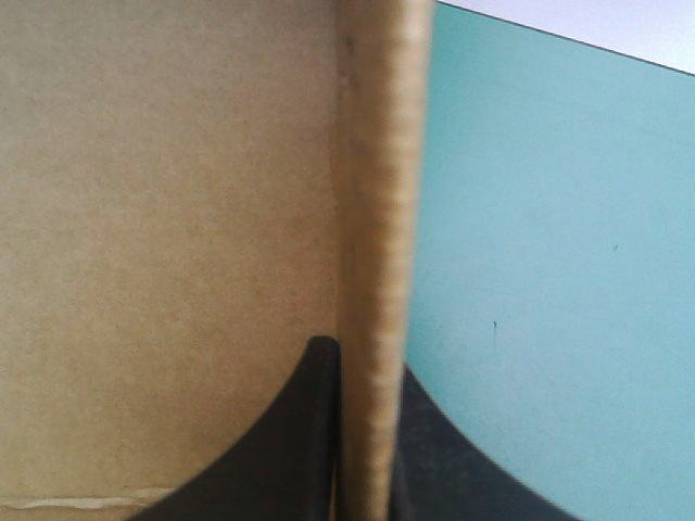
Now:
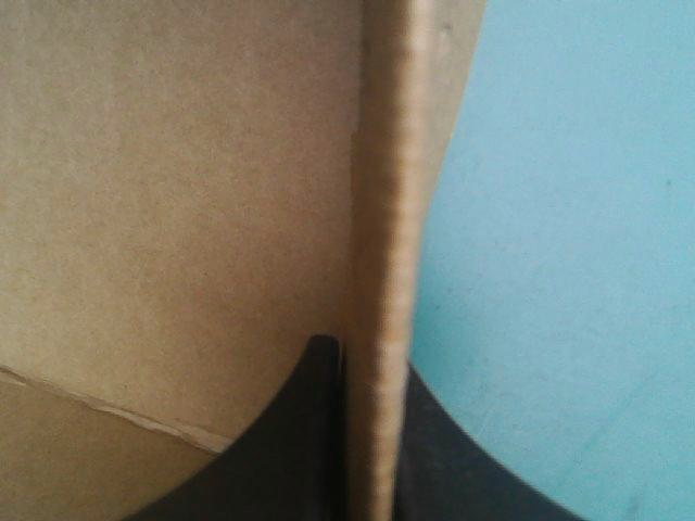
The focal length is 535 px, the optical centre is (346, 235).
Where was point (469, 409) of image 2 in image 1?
hidden
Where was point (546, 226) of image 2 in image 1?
hidden
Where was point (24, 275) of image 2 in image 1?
out of view
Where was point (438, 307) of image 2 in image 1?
hidden
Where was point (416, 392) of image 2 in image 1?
on the gripper
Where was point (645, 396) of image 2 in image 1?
hidden
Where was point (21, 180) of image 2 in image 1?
out of view
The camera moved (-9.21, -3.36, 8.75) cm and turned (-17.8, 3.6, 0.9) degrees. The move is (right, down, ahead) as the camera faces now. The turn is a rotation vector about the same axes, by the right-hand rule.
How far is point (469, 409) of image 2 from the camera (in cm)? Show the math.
In image 1: hidden, so can't triangulate
Depth ≈ 24.7 cm
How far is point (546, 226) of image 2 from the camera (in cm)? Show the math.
In image 1: hidden, so can't triangulate
Depth ≈ 25.1 cm
